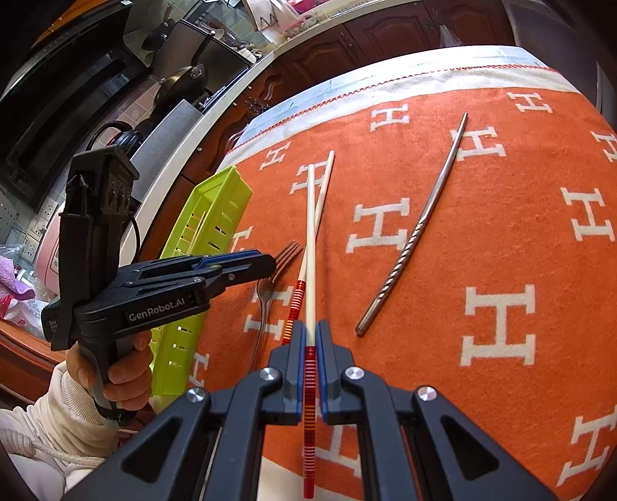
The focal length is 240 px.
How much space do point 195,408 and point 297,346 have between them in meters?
0.051

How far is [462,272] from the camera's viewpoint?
12.0 centimetres

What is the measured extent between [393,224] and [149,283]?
0.542 ft

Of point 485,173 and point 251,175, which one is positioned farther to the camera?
point 251,175

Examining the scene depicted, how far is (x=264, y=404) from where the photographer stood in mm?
69

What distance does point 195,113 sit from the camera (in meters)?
0.538

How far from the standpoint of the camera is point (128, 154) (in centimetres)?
47.3

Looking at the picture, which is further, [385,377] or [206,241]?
[206,241]

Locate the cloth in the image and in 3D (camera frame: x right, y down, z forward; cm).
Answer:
(482,231), at (11.0, -2.2, 12.0)

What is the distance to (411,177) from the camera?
0.168 m

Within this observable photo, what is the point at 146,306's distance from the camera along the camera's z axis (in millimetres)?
96

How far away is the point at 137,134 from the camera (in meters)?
0.490

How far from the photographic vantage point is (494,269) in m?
0.108

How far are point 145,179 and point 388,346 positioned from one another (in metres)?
0.591

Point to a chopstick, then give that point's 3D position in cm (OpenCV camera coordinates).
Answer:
(311, 247), at (0.1, -1.2, 15.0)

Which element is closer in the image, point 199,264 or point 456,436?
point 456,436

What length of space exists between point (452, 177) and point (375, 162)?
77mm

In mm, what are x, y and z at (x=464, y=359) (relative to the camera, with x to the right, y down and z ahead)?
(83, 50, 99)

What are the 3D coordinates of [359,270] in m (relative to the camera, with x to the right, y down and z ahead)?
(0.035, 0.003, 0.162)
